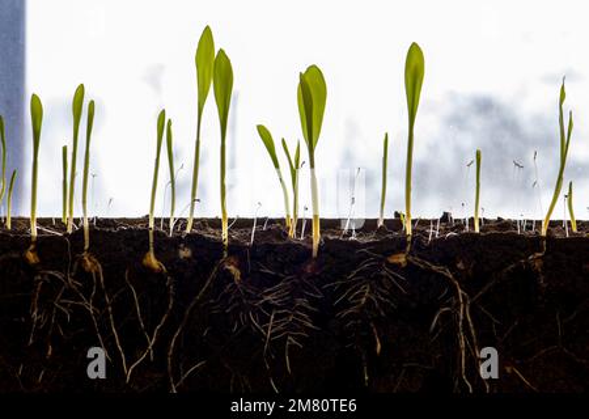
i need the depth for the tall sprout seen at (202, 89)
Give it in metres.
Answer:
roughly 0.462 metres
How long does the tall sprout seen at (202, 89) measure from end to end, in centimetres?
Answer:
roughly 10.5 centimetres
